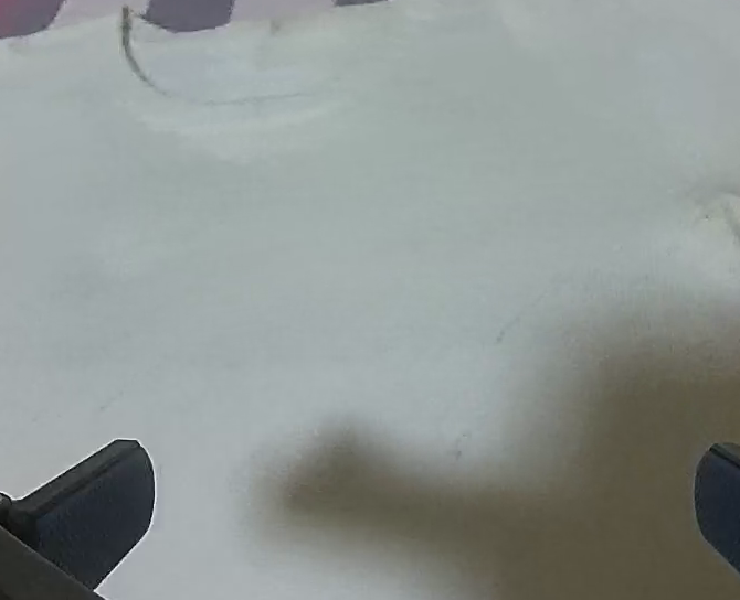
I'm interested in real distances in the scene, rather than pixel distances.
Query: Say how far pixel (626, 72) is from pixel (235, 589).
Result: Approx. 244 mm.
Query: which is nearer, pixel (647, 290) or pixel (235, 589)
Result: Pixel (235, 589).
Query: Can you tell me which is farther away, pixel (24, 233) or pixel (292, 407)?
Result: Pixel (24, 233).
Query: Find the distance between pixel (528, 300) and pixel (647, 290).
Result: Approx. 39 mm.
Query: Please estimate how far pixel (24, 233) lies from pixel (503, 272).
Result: Approx. 187 mm.
Query: Less than 100 mm between the lens and pixel (528, 300)? Write 1 for yes and 0 for no.
Result: 0
Query: What's the depth to pixel (503, 272)?
Result: Approx. 267 mm.
